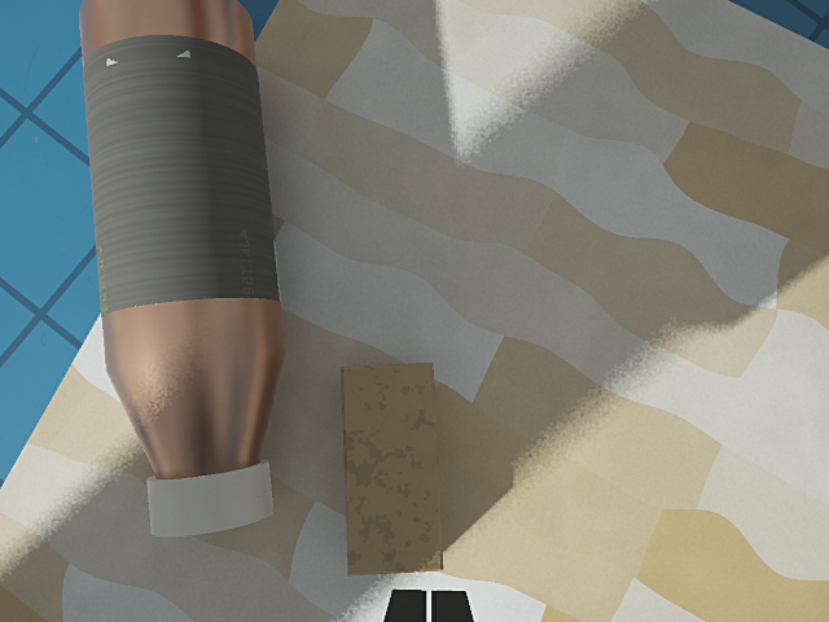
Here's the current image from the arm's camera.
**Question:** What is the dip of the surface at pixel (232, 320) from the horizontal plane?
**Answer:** Roughly 39 degrees

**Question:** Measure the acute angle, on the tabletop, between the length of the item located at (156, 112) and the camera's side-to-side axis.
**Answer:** Roughly 83 degrees

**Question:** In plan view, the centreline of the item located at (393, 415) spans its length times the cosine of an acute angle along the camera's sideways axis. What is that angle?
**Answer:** Roughly 87 degrees

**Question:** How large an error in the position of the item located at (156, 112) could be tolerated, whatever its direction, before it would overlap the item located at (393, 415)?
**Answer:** Roughly 1.5 cm

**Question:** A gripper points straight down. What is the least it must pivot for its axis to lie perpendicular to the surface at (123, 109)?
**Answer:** Roughly 16 degrees

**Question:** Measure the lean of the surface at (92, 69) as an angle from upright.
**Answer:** Roughly 48 degrees

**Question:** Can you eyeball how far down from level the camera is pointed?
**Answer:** Roughly 84 degrees

